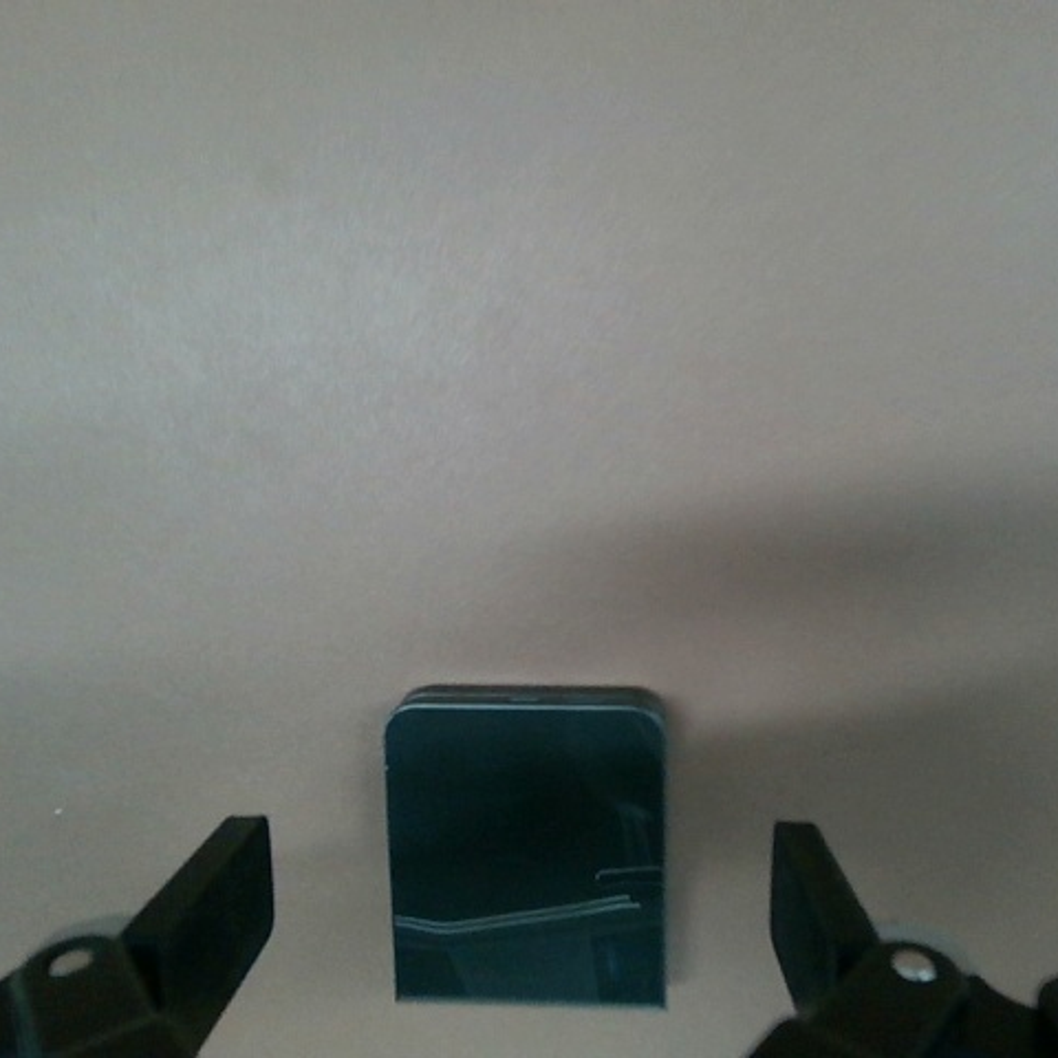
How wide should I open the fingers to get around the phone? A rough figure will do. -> Around 7 centimeters, I'd say.
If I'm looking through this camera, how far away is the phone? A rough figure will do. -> About 22 centimeters from the camera.
